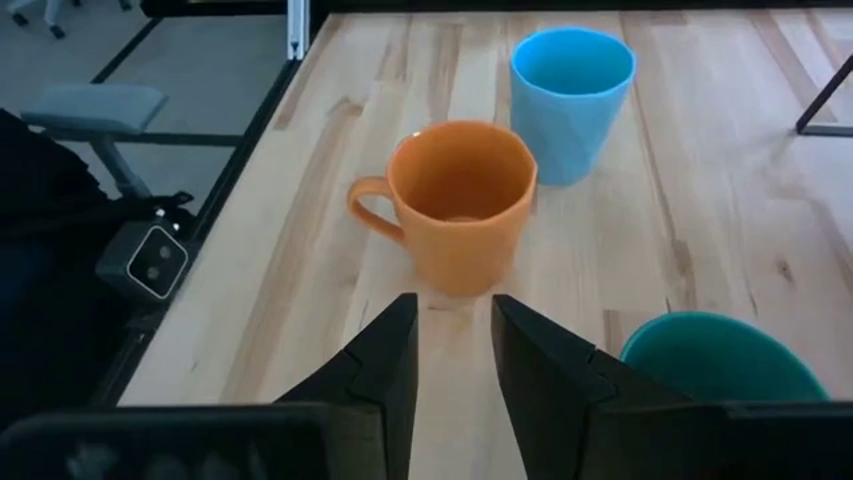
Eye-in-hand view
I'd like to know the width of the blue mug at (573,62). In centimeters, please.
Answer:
Roughly 7.5 centimeters
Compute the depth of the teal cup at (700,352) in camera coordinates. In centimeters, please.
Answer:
Roughly 19.5 centimeters
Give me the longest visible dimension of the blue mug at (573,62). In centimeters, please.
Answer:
Roughly 11.9 centimeters
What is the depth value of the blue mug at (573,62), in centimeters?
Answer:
Roughly 34.0 centimeters
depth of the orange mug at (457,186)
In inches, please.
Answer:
Roughly 12.0 inches
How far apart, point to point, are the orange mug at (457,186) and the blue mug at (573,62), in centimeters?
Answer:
Roughly 14.4 centimeters
